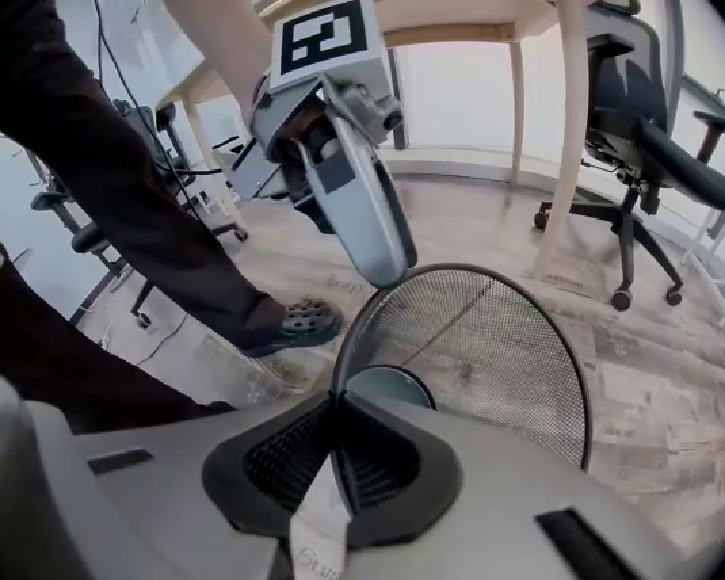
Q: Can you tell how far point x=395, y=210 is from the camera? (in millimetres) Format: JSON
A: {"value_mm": 182}
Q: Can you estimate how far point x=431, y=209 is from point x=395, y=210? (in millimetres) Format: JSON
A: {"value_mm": 723}
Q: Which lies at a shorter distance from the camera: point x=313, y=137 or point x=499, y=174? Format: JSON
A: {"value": "point x=313, y=137"}
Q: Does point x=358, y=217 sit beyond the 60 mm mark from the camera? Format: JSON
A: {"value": true}
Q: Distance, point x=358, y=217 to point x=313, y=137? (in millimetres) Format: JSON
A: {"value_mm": 60}
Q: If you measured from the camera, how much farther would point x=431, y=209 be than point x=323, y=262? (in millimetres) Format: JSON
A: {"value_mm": 124}
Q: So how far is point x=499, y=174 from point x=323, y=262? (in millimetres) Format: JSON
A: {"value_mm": 1007}
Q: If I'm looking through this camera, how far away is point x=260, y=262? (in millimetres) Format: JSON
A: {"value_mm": 751}
